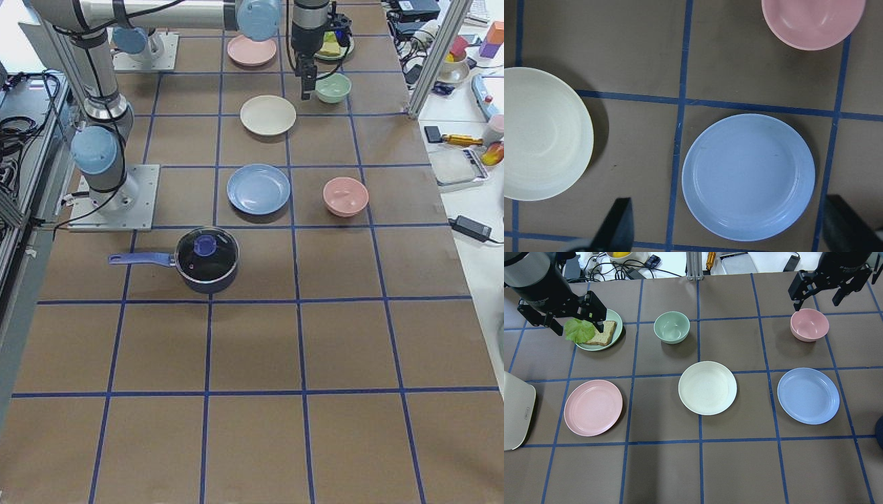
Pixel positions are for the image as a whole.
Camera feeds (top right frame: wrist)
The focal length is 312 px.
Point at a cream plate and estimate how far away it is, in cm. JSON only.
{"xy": [532, 133], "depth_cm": 46.8}
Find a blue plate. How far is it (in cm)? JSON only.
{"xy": [748, 176], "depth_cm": 48.5}
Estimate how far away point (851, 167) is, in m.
0.488
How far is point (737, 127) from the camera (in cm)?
46.8
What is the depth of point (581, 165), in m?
0.461
